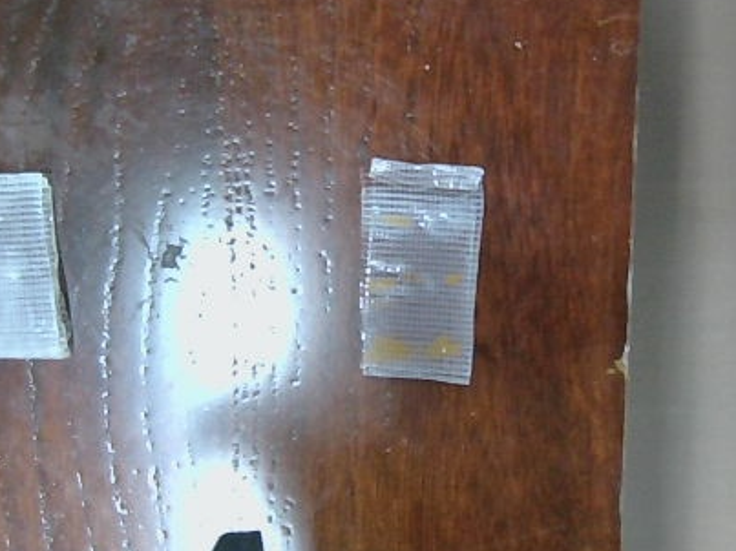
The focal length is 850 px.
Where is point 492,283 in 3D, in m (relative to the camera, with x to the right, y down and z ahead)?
(0.034, 0.002, 0.230)

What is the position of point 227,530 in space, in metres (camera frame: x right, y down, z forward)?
(-0.040, 0.074, 0.249)

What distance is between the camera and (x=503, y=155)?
0.738 feet

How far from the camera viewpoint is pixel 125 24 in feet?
0.761

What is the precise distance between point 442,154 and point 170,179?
74mm

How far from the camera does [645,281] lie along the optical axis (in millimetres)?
426

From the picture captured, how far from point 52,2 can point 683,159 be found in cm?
30.3

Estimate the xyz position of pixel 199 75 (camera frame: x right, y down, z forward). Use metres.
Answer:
(-0.045, -0.053, 0.232)

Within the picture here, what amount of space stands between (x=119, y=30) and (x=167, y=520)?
138 mm

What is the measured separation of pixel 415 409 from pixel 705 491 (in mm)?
272

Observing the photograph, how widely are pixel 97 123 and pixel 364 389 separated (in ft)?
0.337

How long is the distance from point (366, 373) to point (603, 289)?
0.069m

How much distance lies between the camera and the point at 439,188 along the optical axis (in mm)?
227

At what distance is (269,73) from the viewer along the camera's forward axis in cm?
22.9

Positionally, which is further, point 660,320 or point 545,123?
point 660,320

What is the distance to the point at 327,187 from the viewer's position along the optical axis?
232 millimetres

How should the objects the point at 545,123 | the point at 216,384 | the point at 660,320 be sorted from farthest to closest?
the point at 660,320 → the point at 216,384 → the point at 545,123

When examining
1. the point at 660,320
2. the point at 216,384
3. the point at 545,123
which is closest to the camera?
the point at 545,123

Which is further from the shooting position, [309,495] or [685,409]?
[685,409]

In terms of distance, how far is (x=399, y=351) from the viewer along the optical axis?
23.4 cm

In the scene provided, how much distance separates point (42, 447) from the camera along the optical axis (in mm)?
251

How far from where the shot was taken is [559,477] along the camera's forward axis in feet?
0.769
